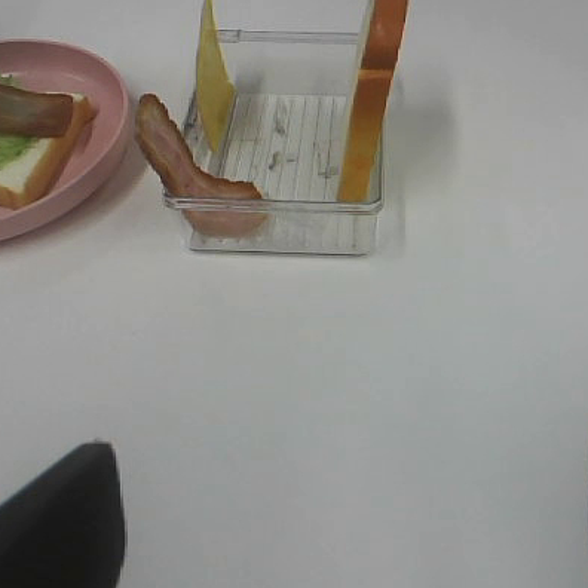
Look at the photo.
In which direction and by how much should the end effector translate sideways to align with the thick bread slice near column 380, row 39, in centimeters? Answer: right by 2.7cm
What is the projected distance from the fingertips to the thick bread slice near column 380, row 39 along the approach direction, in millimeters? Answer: 344mm
